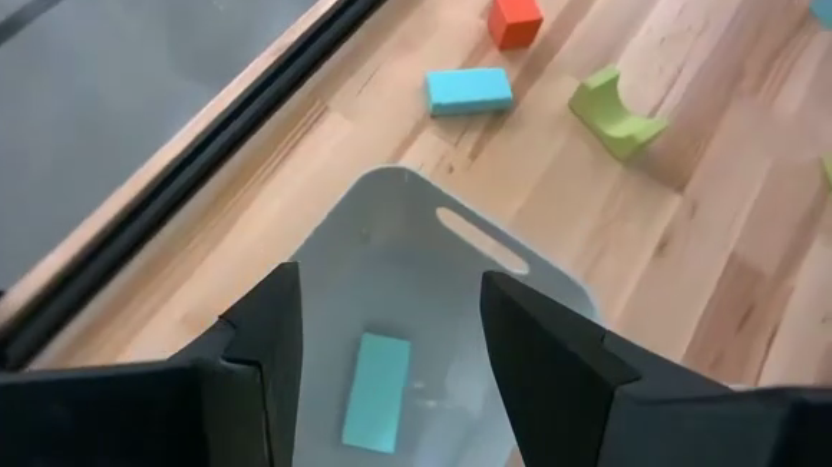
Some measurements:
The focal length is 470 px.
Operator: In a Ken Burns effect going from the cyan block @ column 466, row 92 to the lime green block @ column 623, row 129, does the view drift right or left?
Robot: right
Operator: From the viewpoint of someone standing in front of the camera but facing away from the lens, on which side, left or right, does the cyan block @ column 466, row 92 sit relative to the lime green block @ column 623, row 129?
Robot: left
